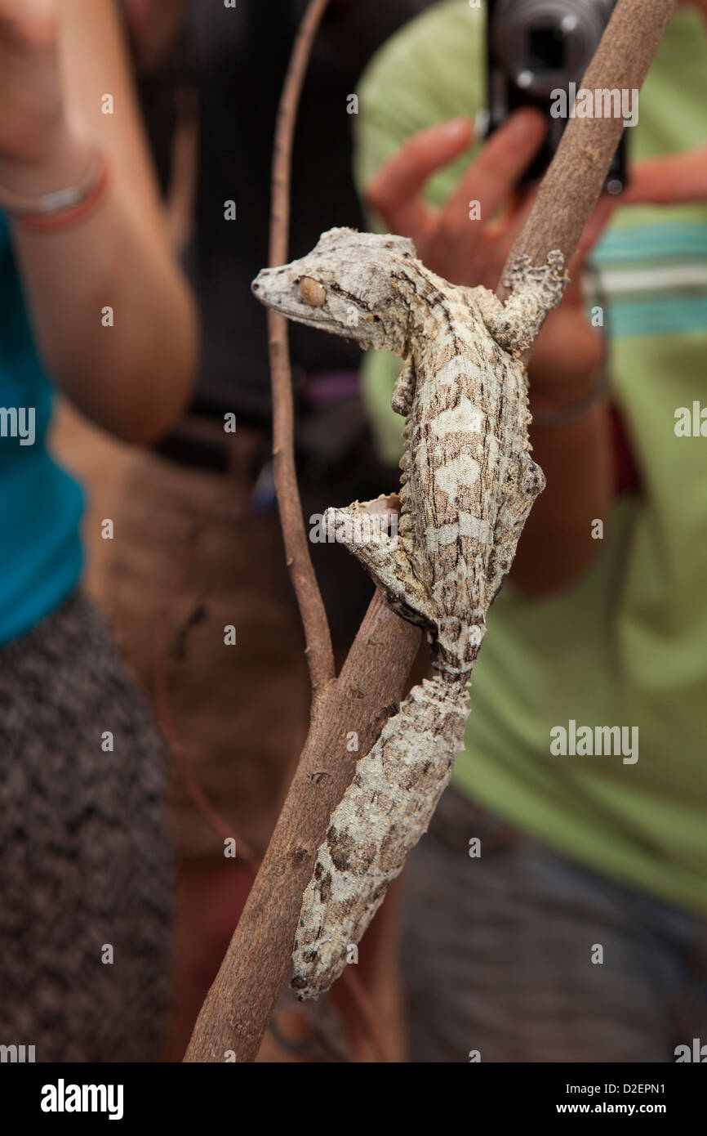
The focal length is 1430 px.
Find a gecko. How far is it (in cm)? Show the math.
Pixel: (428, 541)
Endpoints: (314, 995), (439, 279)
Size in pixels = sqrt((439 - 314)**2 + (995 - 279)**2) = 727 px
Physical size ~ 21.0 cm
Depth = focal length * physical size / size in pixels = 1430 * 21.0 / 727 = 41.3 cm
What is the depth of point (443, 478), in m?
0.403
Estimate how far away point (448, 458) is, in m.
0.402
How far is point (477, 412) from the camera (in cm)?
40.9
